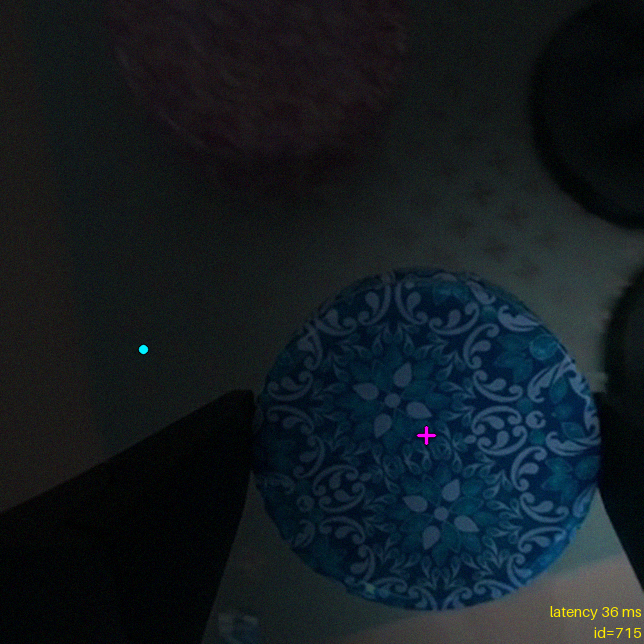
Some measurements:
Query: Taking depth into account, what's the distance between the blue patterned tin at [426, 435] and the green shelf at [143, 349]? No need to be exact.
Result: 8 centimetres
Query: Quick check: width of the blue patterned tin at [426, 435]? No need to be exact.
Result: 6 centimetres
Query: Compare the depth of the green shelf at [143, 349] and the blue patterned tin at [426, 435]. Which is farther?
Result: the green shelf
